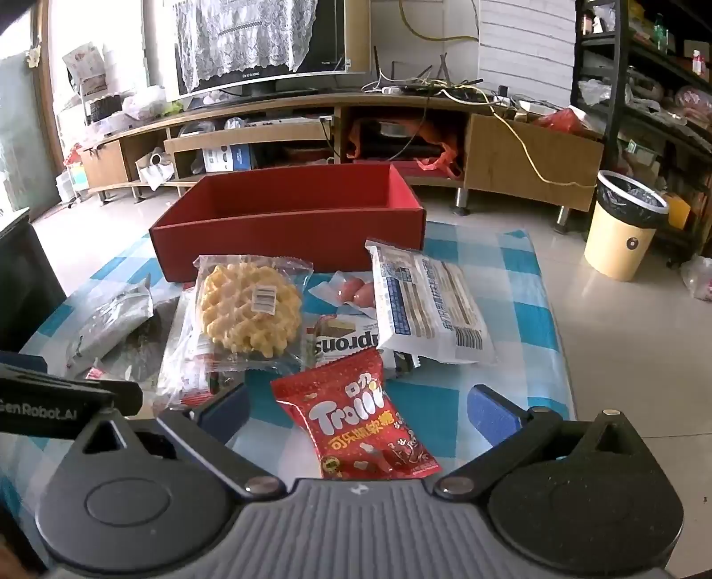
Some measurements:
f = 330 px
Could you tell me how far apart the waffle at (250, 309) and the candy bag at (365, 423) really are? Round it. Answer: approx. 11 cm
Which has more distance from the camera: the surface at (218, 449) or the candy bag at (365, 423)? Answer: the candy bag at (365, 423)
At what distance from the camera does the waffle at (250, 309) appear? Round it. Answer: approx. 23 cm
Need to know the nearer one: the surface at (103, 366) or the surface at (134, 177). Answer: the surface at (103, 366)
